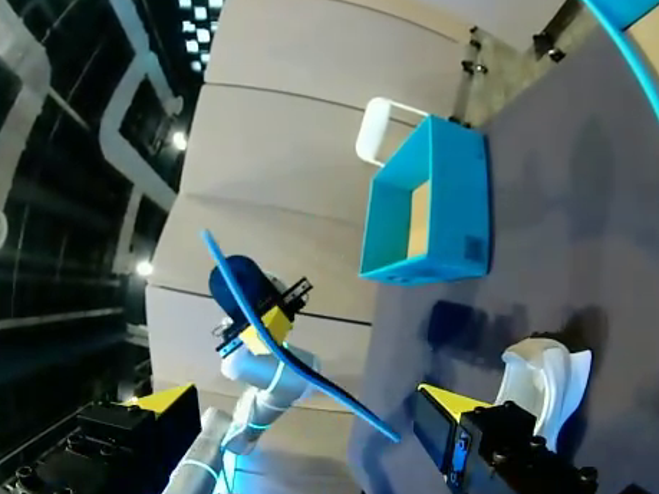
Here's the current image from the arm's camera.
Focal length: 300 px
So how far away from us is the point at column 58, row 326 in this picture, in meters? 3.31 meters
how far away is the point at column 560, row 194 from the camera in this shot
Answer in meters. 0.35 meters
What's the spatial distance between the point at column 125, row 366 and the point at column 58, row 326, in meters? 2.36 meters
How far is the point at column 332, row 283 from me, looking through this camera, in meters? 1.88 meters
